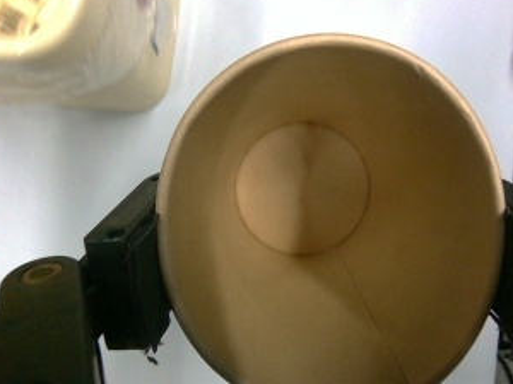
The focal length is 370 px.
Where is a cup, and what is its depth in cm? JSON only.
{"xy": [327, 222], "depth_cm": 15.5}
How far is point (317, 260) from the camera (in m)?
0.15
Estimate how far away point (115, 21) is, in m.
0.17
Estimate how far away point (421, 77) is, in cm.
7.4
